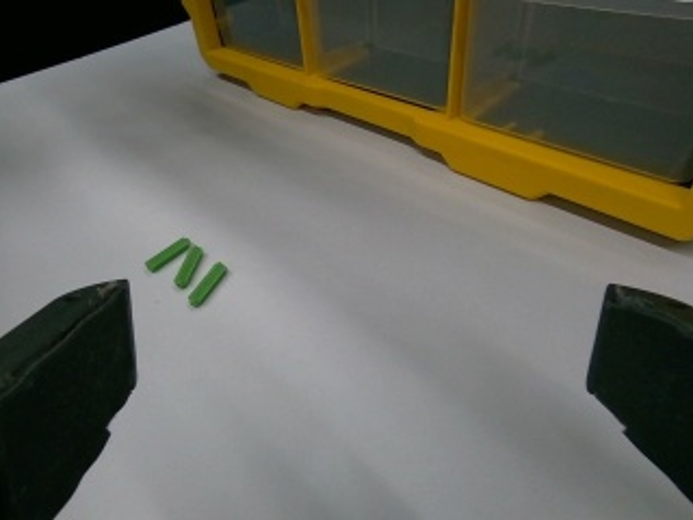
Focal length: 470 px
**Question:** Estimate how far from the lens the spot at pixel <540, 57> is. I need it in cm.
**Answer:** about 22 centimeters

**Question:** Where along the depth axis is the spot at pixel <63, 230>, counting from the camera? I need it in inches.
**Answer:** about 11 inches

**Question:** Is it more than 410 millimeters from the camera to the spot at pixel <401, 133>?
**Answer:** nope

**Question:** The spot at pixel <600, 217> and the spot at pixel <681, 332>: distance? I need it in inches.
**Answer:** about 7 inches

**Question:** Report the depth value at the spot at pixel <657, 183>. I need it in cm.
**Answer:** about 21 centimeters

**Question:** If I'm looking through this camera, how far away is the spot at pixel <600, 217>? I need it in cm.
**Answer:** about 23 centimeters

